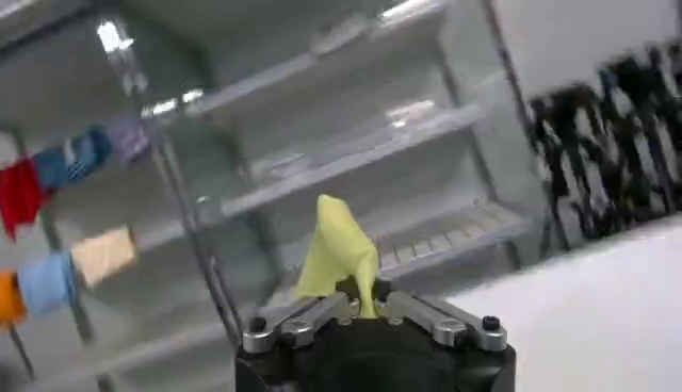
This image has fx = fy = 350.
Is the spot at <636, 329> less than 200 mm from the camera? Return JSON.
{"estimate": false}

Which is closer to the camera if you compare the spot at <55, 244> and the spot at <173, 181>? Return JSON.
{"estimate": "spot at <173, 181>"}

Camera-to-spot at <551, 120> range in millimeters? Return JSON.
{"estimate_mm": 1168}

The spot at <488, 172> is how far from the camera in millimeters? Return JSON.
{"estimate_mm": 1306}

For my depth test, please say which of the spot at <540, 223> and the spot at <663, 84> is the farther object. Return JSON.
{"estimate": "spot at <663, 84>"}

